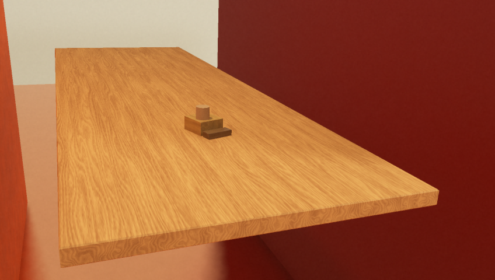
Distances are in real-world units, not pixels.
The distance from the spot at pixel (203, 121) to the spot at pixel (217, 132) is 42 millimeters.
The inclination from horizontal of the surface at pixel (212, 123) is 89 degrees.
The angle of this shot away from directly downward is 72 degrees.
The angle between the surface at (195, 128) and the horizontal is 90 degrees.
